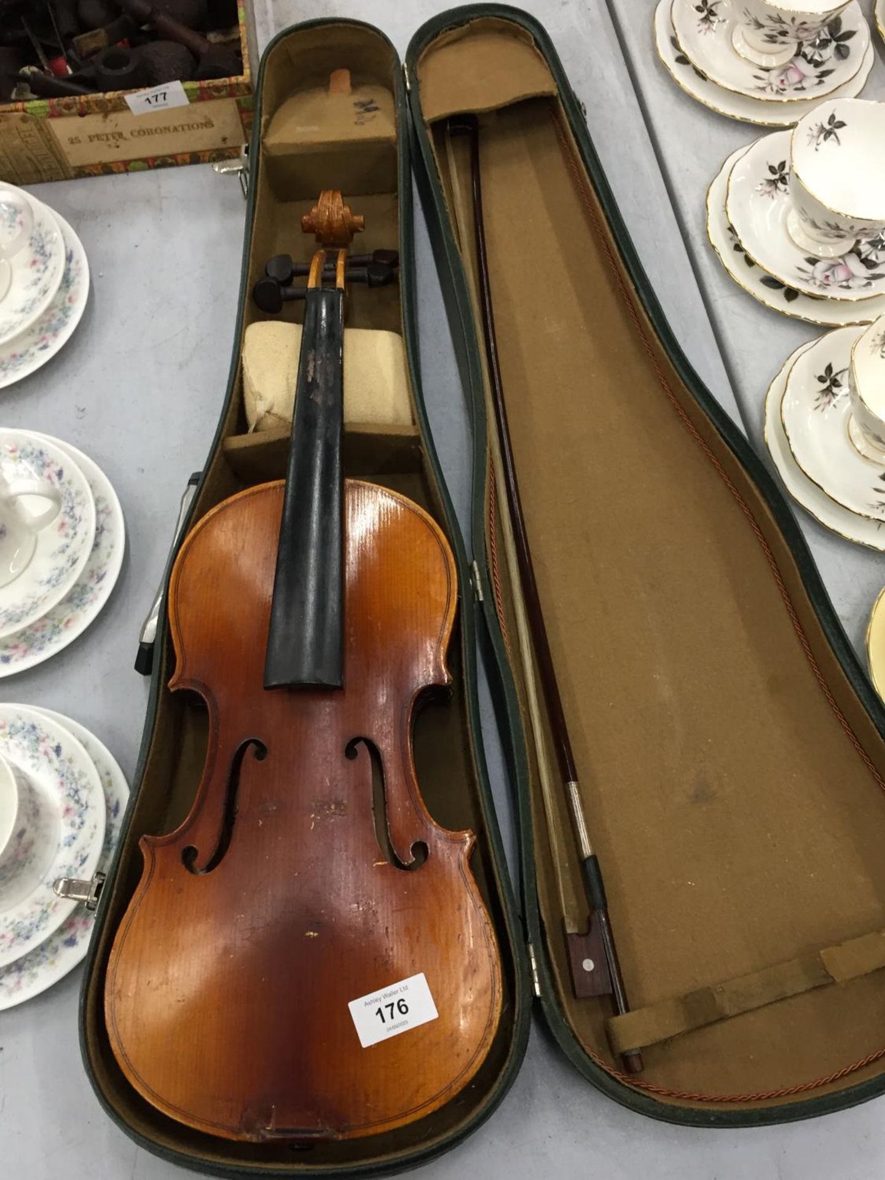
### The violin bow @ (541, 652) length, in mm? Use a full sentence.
At full length, the violin bow @ (541, 652) measures close to 677 millimetres.

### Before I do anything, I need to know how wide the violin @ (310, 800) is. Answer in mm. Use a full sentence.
The true width of the violin @ (310, 800) is 196 millimetres.

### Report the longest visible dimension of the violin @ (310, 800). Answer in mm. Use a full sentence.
The estimated length of the violin @ (310, 800) is 570 millimetres.

